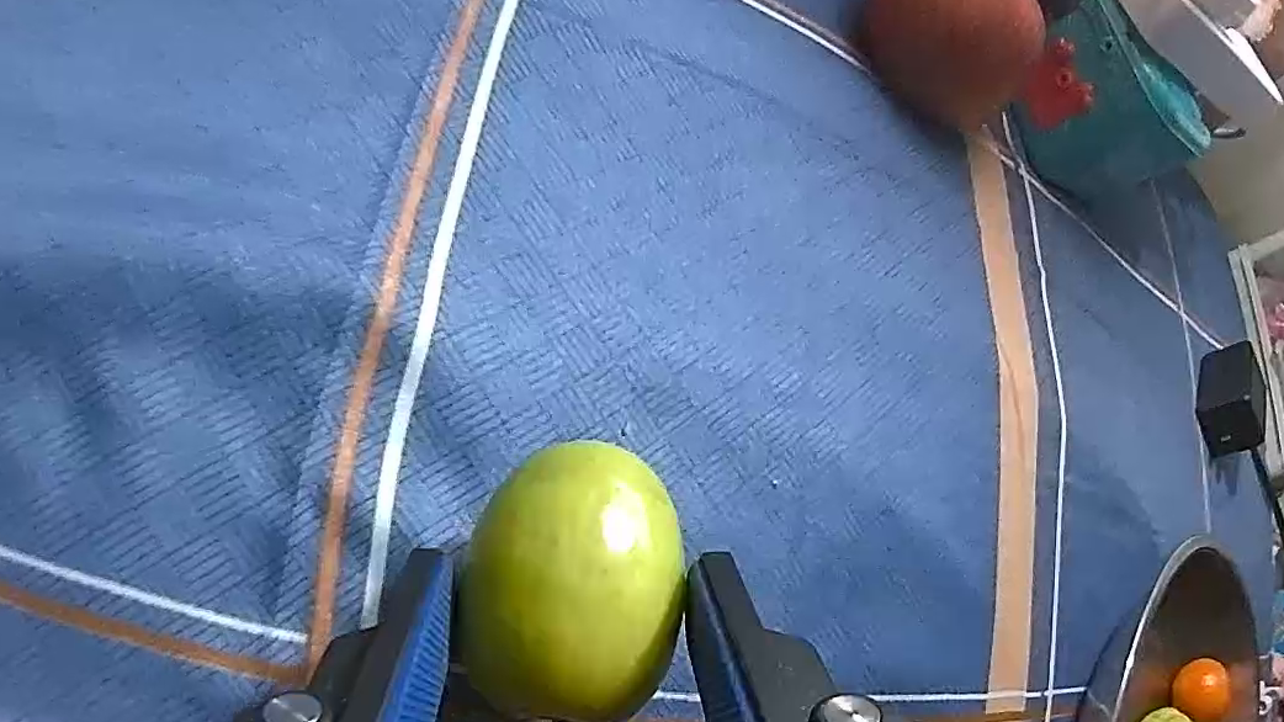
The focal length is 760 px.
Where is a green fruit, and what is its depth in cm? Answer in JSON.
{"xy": [572, 583], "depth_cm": 11.1}
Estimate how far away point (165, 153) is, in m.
0.148
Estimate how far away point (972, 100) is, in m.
0.245
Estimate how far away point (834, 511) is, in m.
0.191
